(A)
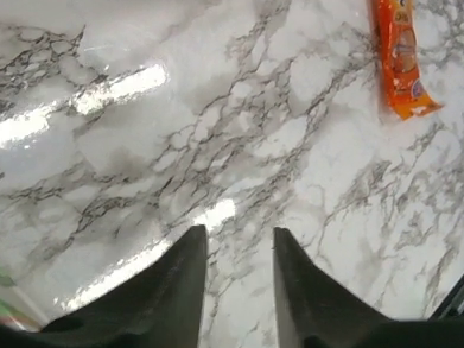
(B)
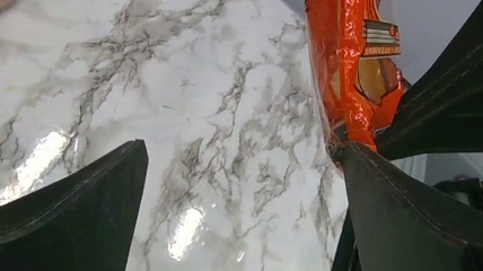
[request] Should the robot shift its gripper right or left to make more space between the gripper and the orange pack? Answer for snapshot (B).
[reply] left
